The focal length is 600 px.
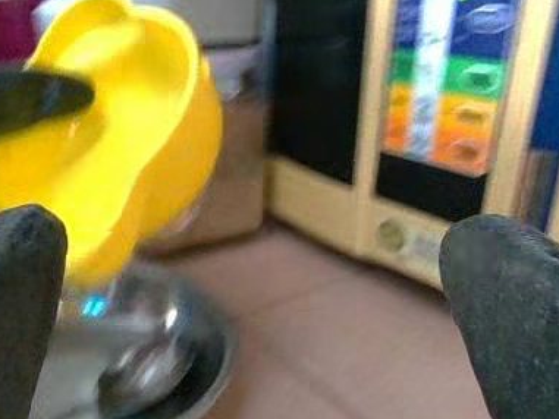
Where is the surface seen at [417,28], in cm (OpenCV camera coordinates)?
(7.4, -9.9, 32.8)

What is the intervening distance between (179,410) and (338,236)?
183 millimetres

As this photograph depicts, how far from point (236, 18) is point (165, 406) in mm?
268

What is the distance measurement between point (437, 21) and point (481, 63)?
34 millimetres

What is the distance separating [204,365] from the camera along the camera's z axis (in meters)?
0.287

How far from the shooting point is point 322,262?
1.407ft

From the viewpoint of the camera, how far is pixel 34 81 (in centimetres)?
25.1

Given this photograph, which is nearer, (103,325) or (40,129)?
(40,129)

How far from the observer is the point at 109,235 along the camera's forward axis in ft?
0.669

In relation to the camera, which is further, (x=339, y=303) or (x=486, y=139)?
(x=339, y=303)

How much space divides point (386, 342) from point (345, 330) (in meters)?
0.024

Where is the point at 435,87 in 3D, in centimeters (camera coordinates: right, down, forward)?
(8.3, -6.7, 32.9)

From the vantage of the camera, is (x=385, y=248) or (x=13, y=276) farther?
(x=385, y=248)

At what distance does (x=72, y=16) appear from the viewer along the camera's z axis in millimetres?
274

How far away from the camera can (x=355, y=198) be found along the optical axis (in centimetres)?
38.7

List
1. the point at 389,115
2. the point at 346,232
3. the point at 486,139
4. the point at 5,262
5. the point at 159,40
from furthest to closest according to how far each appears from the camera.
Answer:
the point at 346,232 > the point at 389,115 > the point at 486,139 > the point at 159,40 > the point at 5,262

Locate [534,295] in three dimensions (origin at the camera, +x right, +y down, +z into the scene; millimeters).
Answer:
(32, 11, 78)

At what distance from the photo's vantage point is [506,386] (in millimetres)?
85

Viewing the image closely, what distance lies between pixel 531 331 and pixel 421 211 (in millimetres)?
279

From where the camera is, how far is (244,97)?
398 mm

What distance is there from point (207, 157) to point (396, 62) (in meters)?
0.153

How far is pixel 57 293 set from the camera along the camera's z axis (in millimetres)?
92

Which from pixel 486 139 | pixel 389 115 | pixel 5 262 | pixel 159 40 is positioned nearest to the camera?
pixel 5 262
